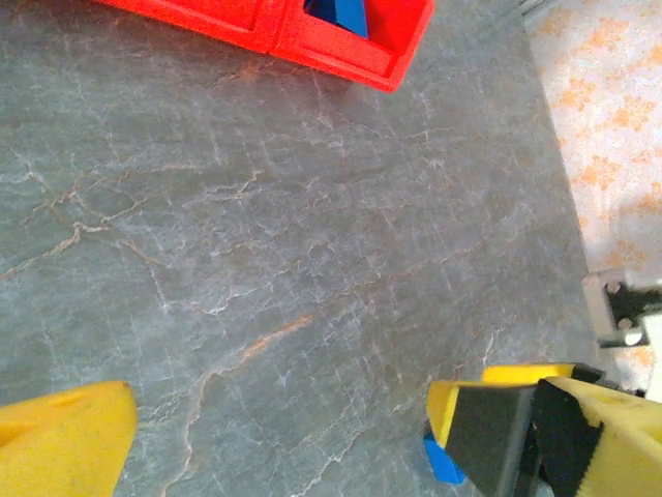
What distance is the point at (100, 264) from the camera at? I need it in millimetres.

about 188 millimeters

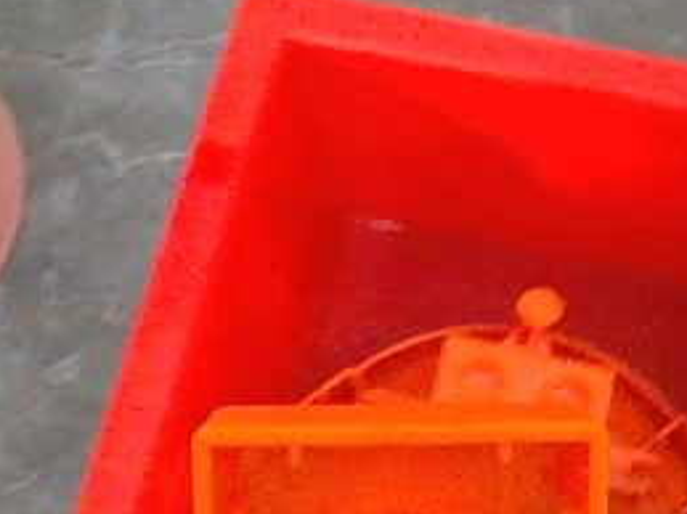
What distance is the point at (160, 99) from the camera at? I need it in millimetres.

about 262 millimeters

